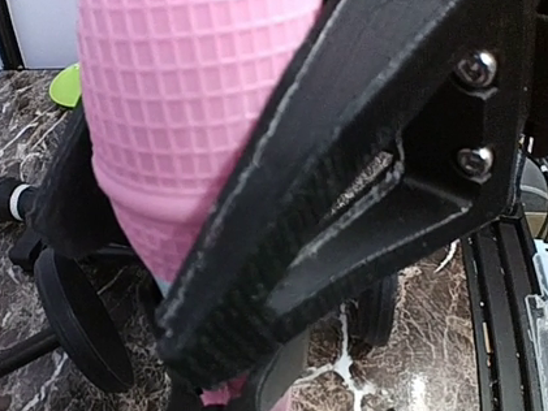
- Work out how far the surface at 423,323 is from the camera's viewpoint. Use cm.
= 35.1
- What is the Euclidean distance between the surface at 121,194 and the surface at 471,238? Use cm.
= 42.2
- Please identify which of the surface at 340,407 and the surface at 121,194 is nearest the camera.
= surface at 121,194
- how much behind the surface at 78,351 is the surface at 471,238
Use cm.
= 19.1
- What's the z-distance of the surface at 339,147 from the camera? Use cm.
= 5.4
- Give me the depth of the surface at 70,51. Use cm.
= 70.8
- Distance from the surface at 70,51 to the surface at 78,351? Use cm.
= 64.9
